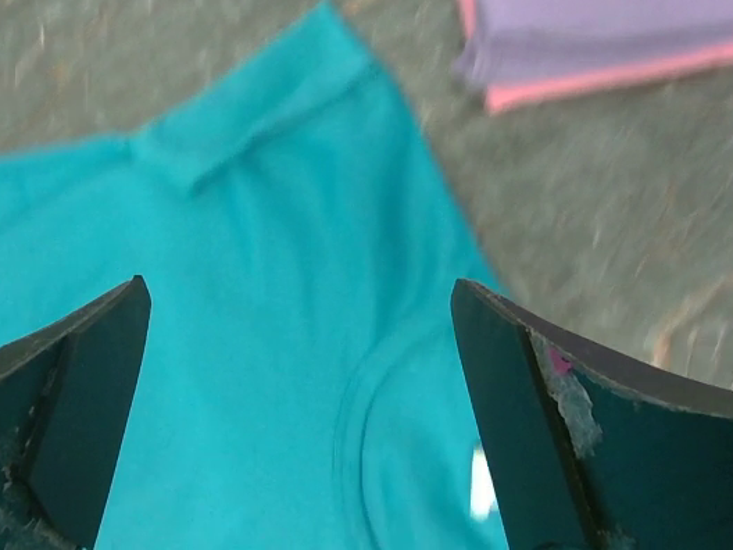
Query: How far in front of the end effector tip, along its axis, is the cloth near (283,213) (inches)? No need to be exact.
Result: Approx. 5 in.
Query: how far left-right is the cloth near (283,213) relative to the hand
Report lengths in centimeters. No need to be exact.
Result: 1 cm to the left.
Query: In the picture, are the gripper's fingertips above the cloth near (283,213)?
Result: No.
